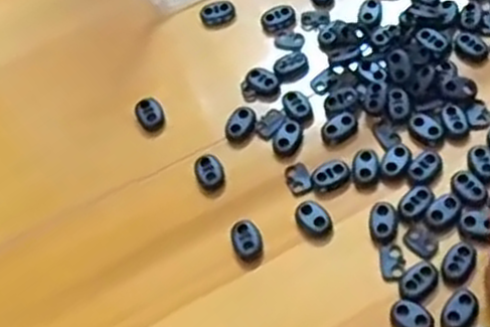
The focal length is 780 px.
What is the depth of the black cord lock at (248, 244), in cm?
40.8
